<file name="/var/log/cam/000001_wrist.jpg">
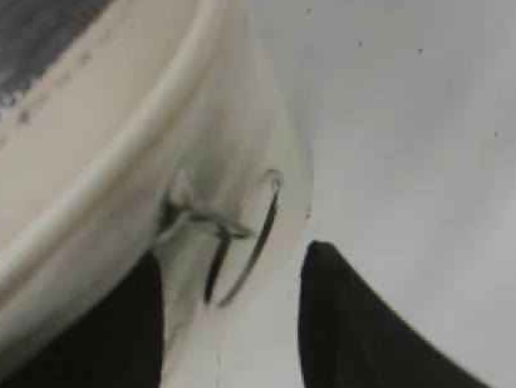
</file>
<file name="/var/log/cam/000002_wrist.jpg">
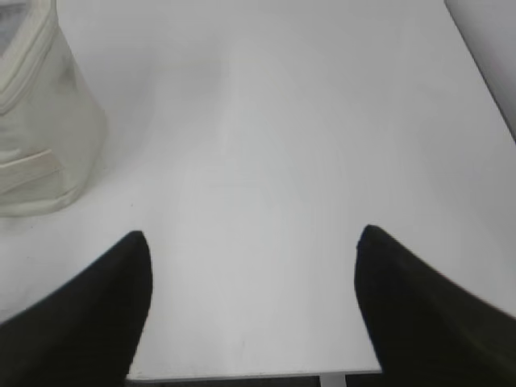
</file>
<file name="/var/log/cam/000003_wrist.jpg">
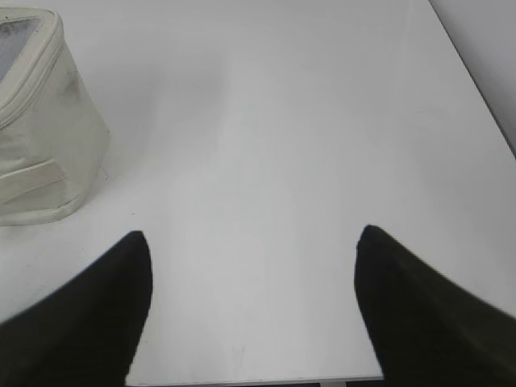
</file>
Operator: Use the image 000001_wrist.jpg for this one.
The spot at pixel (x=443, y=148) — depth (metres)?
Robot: The camera is separated from the spot at pixel (x=443, y=148) by 0.172 m.
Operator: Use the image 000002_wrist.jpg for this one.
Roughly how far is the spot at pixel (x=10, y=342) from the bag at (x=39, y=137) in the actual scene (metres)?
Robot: The spot at pixel (x=10, y=342) and the bag at (x=39, y=137) sit about 0.277 m from each other.
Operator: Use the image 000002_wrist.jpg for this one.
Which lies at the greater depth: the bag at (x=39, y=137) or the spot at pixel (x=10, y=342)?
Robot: Ranking the bag at (x=39, y=137) and the spot at pixel (x=10, y=342) by depth, the farther comes out as the bag at (x=39, y=137).
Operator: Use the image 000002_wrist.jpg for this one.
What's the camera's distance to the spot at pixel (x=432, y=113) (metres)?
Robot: From the lens, the spot at pixel (x=432, y=113) is about 0.432 m away.
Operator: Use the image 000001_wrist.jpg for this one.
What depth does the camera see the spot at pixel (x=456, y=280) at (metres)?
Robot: The spot at pixel (x=456, y=280) lies at roughly 0.166 m from the camera.
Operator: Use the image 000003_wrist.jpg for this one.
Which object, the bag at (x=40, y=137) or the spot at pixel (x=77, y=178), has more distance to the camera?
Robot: Comparing the spot at pixel (x=77, y=178) and the bag at (x=40, y=137), the more distant object is the spot at pixel (x=77, y=178).
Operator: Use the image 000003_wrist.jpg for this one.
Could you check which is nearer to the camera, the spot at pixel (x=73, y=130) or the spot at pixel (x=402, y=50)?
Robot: Of the spot at pixel (x=73, y=130) and the spot at pixel (x=402, y=50), the camera is closer to the spot at pixel (x=73, y=130).
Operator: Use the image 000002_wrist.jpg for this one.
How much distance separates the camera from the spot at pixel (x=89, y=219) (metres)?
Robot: The spot at pixel (x=89, y=219) lies at roughly 0.368 m from the camera.
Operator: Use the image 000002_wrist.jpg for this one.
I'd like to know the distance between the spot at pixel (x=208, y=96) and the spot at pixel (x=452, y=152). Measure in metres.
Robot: In the real scene, the spot at pixel (x=208, y=96) and the spot at pixel (x=452, y=152) are separated by 0.266 m, point to point.
